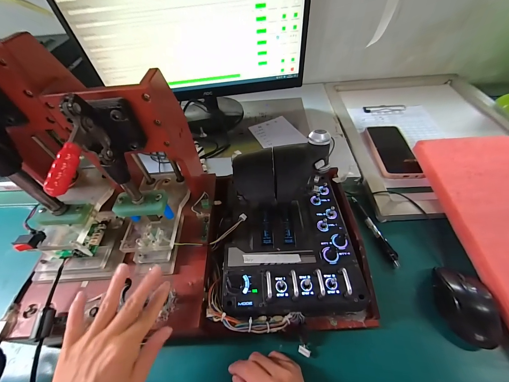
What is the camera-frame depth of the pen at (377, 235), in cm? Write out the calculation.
Edge pixels: (349, 197), (399, 266)
Real size across the line of sight ≈ 15.3 cm
Apparent size = √((399 − 349)² + (266 − 197)²) = 85 px
Focal length ≈ 220 px
Depth = focal length × real size ÷ apparent size = 220 × 15.3 ÷ 85 = 39.6 cm
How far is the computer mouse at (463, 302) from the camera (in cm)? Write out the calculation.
Edge pixels: (436, 267), (495, 348)
Real size across the line of sight ≈ 13.6 cm
Apparent size = √((495 − 436)² + (348 − 267)²) = 100 px
Depth = focal length × real size ÷ apparent size = 220 × 13.6 ÷ 100 = 29.9 cm
